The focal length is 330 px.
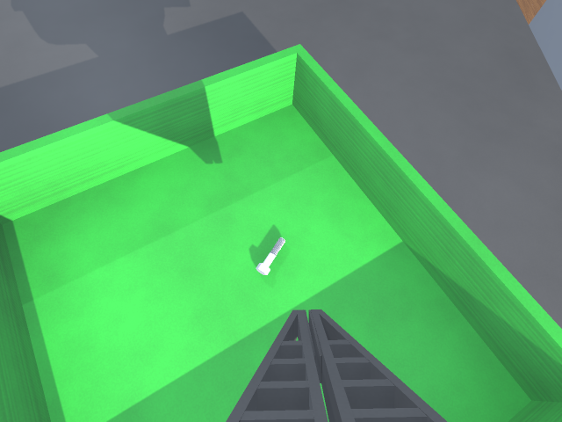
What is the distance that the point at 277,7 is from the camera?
0.977ft

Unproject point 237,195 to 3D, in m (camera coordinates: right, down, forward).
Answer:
(-0.026, -0.009, 0.203)

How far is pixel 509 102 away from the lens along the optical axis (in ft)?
0.83

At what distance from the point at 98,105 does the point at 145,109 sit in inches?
3.30

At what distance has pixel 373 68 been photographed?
0.27 metres

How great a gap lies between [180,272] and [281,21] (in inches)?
9.10

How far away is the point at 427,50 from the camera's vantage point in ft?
0.91

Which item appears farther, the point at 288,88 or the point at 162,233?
the point at 288,88

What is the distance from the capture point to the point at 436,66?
27.0 cm

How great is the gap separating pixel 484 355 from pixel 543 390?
0.03 m

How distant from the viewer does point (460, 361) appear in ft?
0.54

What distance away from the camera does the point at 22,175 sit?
17.0 centimetres

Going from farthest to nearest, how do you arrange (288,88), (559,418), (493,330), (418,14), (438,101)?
(418,14) > (438,101) > (288,88) > (493,330) > (559,418)

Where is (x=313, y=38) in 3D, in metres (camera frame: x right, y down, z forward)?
(0.028, -0.145, 0.280)

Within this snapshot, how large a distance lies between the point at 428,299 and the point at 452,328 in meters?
0.02

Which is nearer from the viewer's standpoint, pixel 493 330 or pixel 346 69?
pixel 493 330

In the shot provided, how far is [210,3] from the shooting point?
296mm
